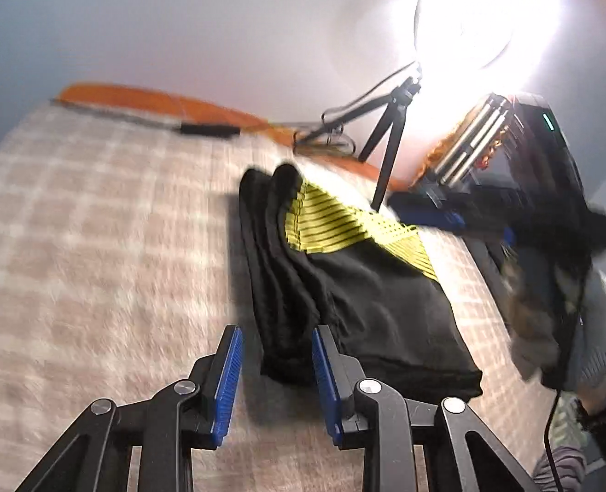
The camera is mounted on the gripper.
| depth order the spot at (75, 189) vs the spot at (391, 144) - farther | the spot at (391, 144) |
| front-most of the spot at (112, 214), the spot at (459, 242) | the spot at (112, 214) |
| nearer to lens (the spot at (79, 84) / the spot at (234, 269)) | the spot at (234, 269) |
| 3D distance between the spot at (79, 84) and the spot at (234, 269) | 14.7 inches |
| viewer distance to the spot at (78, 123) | 8.3 inches |
